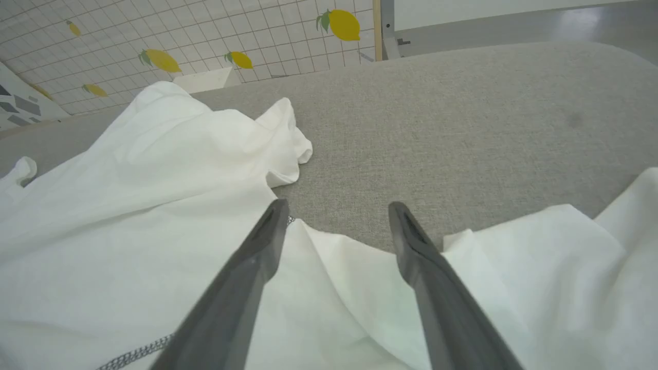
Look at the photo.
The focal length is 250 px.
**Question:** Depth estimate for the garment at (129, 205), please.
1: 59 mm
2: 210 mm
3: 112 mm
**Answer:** 2

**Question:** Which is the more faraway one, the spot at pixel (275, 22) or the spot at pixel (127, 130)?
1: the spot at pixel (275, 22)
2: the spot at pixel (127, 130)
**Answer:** 1

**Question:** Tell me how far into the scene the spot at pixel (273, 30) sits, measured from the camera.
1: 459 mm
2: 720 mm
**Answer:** 2

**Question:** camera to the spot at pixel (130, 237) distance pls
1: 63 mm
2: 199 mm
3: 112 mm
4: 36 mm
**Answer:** 2

